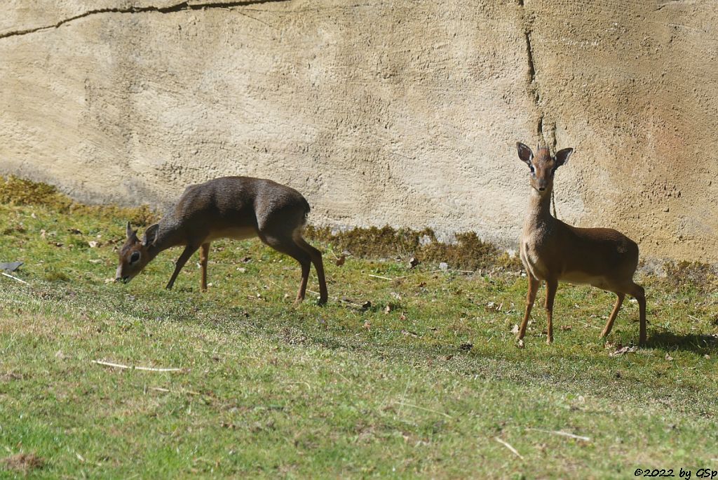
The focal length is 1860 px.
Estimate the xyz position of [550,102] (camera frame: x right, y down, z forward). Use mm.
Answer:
(2410, -1731, 23312)

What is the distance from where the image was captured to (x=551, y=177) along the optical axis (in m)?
18.1

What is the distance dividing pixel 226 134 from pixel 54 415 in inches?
591

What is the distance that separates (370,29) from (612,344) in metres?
7.48

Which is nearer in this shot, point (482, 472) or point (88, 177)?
point (482, 472)

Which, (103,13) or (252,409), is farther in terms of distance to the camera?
(103,13)

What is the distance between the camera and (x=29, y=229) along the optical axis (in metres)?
25.1

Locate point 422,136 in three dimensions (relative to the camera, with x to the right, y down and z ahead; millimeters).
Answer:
(835, -1360, 24406)

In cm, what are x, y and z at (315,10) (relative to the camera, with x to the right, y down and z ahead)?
(-58, -308, 2500)

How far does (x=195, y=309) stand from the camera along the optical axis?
18.8 metres

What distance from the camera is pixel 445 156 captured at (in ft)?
79.7

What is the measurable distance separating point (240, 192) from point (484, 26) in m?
4.44

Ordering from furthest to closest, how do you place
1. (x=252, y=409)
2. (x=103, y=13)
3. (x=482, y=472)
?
(x=103, y=13) > (x=252, y=409) > (x=482, y=472)

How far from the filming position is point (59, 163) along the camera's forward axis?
27344 mm

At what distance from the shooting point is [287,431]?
34.7ft

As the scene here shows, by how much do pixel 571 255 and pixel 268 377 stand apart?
6.47 meters

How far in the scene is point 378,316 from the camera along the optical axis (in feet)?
64.9

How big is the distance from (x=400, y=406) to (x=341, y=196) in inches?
548

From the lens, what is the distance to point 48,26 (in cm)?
2742

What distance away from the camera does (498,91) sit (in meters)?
23.7

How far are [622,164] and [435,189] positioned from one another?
2.75m

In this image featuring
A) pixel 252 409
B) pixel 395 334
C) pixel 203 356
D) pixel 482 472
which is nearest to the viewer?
pixel 482 472

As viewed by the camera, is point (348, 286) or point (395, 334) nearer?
point (395, 334)
